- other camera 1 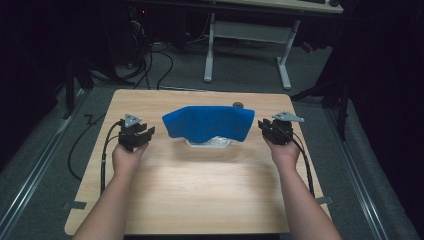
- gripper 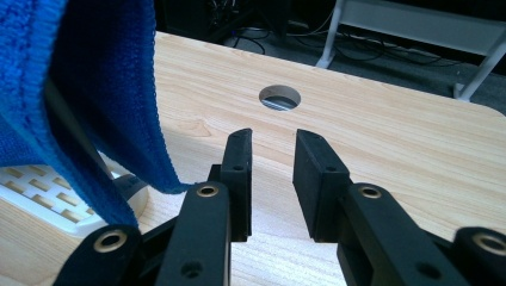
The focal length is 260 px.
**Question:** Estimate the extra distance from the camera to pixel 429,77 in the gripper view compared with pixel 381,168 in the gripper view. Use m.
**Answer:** Relative to the camera, pixel 429,77 in the gripper view is deeper than pixel 381,168 in the gripper view by 1.249 metres.

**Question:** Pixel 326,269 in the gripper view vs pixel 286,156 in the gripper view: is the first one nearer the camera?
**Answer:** yes

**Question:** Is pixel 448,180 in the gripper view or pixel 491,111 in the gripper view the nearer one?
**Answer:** Comparing pixel 448,180 in the gripper view and pixel 491,111 in the gripper view, the smaller distance from the camera belongs to pixel 448,180 in the gripper view.

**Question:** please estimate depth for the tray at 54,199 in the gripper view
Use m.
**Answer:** The depth at the tray at 54,199 in the gripper view is 0.196 metres.

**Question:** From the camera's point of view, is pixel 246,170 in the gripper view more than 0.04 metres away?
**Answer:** yes

